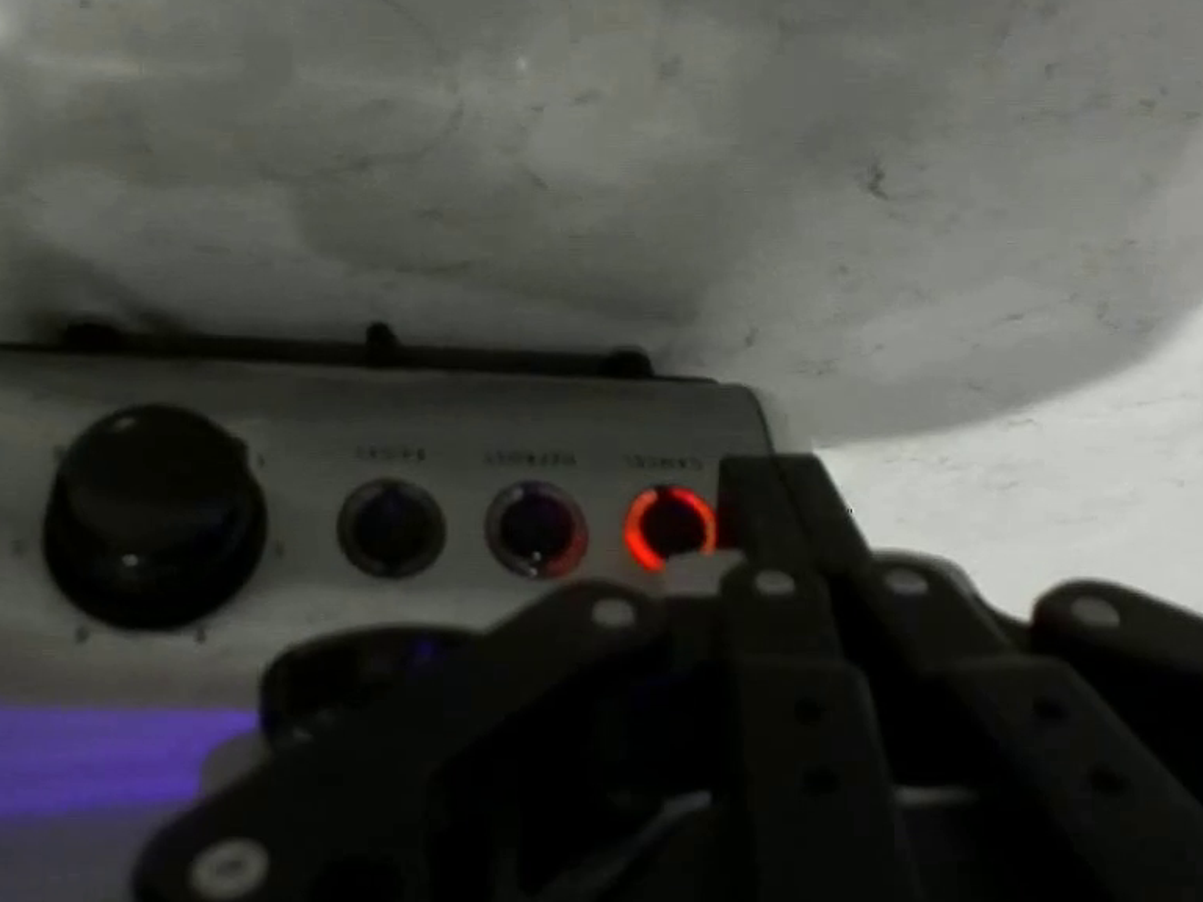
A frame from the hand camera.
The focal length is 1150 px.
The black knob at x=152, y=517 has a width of 3.0 centimetres.
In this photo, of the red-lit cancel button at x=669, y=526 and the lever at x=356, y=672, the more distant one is the red-lit cancel button.
